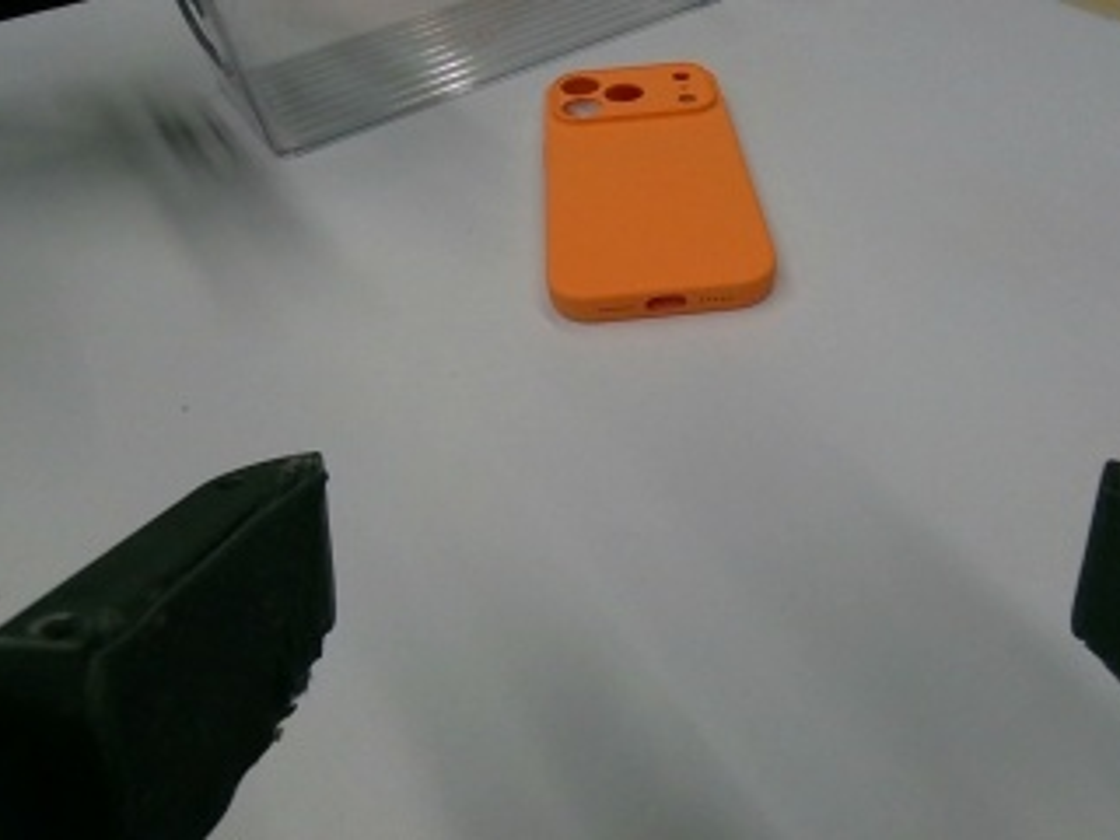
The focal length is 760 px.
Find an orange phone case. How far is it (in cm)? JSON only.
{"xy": [659, 250], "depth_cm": 25.3}
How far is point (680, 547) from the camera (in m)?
0.19
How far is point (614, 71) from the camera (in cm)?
33.4
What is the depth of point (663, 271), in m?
0.25
